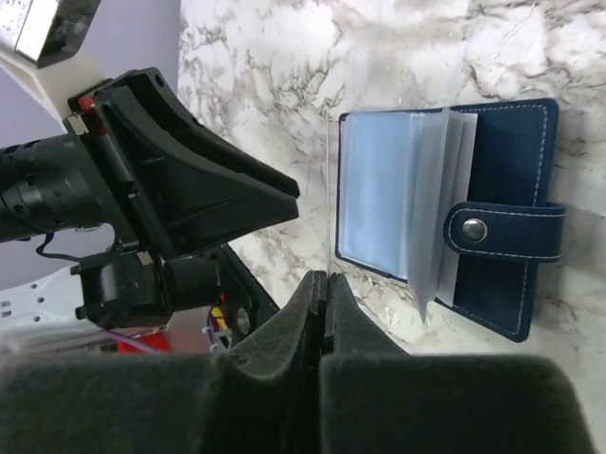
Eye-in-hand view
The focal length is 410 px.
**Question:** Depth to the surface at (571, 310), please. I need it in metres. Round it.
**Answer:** About 0.17 metres.

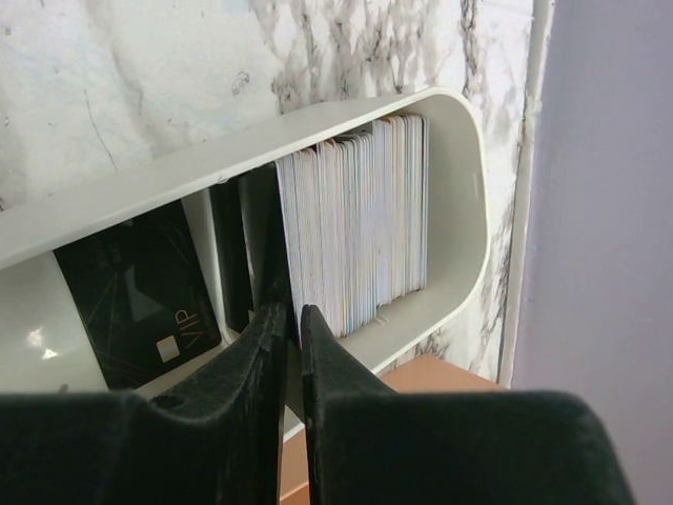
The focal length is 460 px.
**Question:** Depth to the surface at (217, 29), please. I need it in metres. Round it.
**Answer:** About 0.20 metres.

